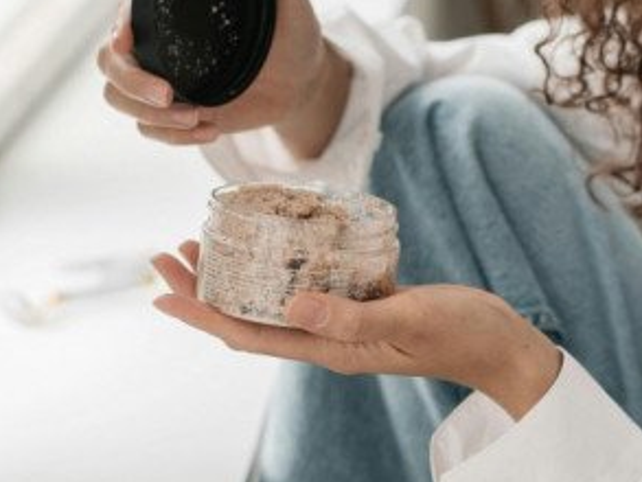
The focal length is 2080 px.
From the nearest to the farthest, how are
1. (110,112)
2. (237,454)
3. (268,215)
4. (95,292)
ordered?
1. (268,215)
2. (237,454)
3. (95,292)
4. (110,112)

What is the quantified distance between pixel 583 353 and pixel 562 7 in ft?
0.84

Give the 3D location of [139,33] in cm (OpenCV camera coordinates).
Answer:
(-10, -11, 111)

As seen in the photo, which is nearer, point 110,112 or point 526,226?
point 526,226

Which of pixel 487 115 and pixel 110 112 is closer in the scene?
pixel 487 115

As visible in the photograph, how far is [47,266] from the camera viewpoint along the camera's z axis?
163 centimetres

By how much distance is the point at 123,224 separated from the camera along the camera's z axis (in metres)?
1.73

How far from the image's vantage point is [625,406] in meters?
1.36

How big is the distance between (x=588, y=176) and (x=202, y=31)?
0.35 metres

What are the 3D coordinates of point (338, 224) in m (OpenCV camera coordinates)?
(0.01, -0.01, 0.97)

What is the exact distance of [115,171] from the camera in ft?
6.11

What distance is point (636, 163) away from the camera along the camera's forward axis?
1.40 meters

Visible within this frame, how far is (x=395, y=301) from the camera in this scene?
97cm

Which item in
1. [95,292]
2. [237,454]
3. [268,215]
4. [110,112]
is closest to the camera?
[268,215]

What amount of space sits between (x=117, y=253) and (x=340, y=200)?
0.67m

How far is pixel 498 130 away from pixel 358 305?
1.35 feet

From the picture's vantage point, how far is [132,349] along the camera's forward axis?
1480 millimetres

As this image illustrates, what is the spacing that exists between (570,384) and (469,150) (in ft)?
1.08

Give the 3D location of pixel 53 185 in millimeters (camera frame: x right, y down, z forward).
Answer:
(-232, -48, 1823)

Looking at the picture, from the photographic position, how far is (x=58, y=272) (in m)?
1.61

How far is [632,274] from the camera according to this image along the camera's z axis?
138 centimetres

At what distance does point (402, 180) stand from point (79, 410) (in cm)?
26
